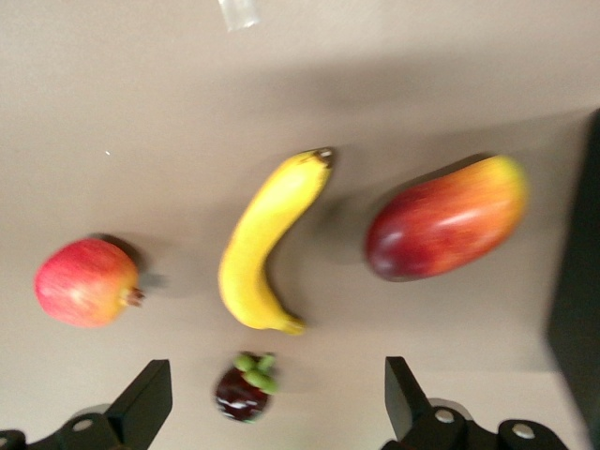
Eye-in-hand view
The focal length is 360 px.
Ranking the pinkish-red round fruit at x=85, y=282 and the spot at x=366, y=363 by depth, the farther comes out as the spot at x=366, y=363.
The banana at x=264, y=242 is at a depth of 28.4 cm.
Of the spot at x=148, y=383 and the spot at x=268, y=166, the one in front from the camera's view is the spot at x=148, y=383.
Out of the spot at x=312, y=349 and the spot at x=87, y=18, closest to the camera is the spot at x=87, y=18.
Between the pinkish-red round fruit at x=85, y=282 and the spot at x=312, y=349, the distance is 22.5 cm.
